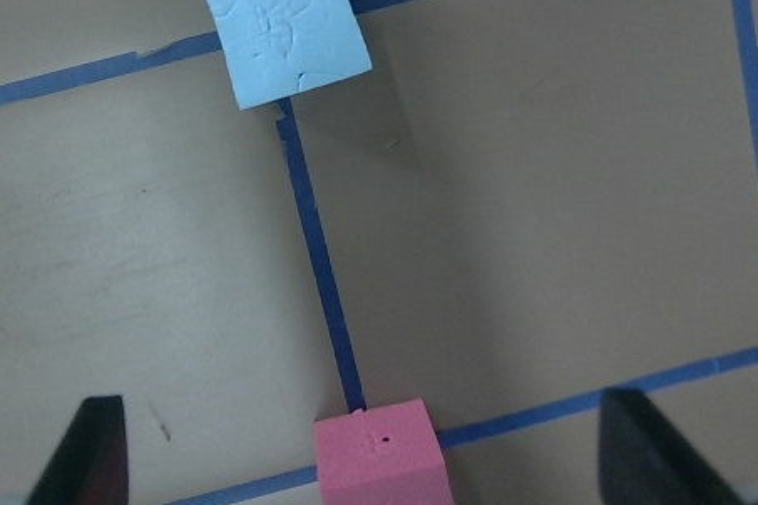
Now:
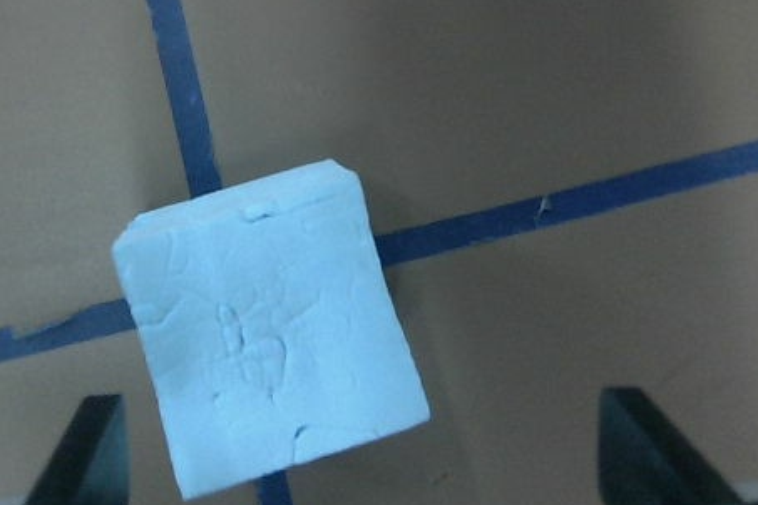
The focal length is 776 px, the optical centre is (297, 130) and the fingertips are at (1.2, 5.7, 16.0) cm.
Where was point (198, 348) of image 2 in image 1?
[246, 29]
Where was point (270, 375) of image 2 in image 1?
[284, 45]
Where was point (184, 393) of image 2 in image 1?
[239, 53]
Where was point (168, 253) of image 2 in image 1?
out of view
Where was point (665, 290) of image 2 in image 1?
[536, 26]
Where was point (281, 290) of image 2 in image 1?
out of view
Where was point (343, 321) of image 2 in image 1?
[323, 16]
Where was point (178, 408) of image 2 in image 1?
[236, 61]
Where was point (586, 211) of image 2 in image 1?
out of view
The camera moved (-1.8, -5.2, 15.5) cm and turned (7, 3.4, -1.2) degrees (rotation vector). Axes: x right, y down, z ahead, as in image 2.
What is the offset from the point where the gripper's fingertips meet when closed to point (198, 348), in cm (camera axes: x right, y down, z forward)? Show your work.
In image 1: (246, 29)
Lens distortion: small
Without the rotation = (246, 29) rotated by (-7, -3.4, 1.2) degrees = (201, 123)
Disparity in y = 123 - 348 = -225 px
Pixels from centre = 123 - 130 = -7 px
Depth = (focal length · move down - pixels from centre · move ahead) / disparity = (776 · (-5.2) - (-7) · 15.5) / (-225) = (-4035.2 - (-108.5)) / (-225) = -3926.7 / (-225) = 17.5 cm
Right of the camera = (x - centre x) · depth / focal length = (198 - 297) · 17.5 / 776 = -2.2 cm
Down from the camera = (y - centre y) · depth / focal length = (348 - 130) · 17.5 / 776 = 4.9 cm
Offset = (right, down, depth) - fingertips = (-2.2, 4.9, 17.5) - (1.2, 5.7, 16.0) = (-3.4, -0.8, 1.5) cm
Is that point where the fingertips would close? no
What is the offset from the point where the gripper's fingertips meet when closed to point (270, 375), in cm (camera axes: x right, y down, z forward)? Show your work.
In image 1: (284, 45)
Lens distortion: small
Without the rotation = (284, 45) rotated by (-7, -3.4, 1.2) degrees = (239, 139)
Disparity in y = 139 - 375 = -236 px
Pixels from centre = 139 - 130 = 9 px
Depth = (focal length · move down - pixels from centre · move ahead) / disparity = (776 · (-5.2) - 9 · 15.5) / (-236) = (-4035.2 - 139.5) / (-236) = -4174.7 / (-236) = 17.7 cm
Right of the camera = (x - centre x) · depth / focal length = (270 - 297) · 17.7 / 776 = -0.6 cm
Down from the camera = (y - centre y) · depth / focal length = (375 - 130) · 17.7 / 776 = 5.6 cm
Offset = (right, down, depth) - fingertips = (-0.6, 5.6, 17.7) - (1.2, 5.7, 16.0) = (-1.8, -0.1, 1.7) cm
Is that point where the fingertips would close? no
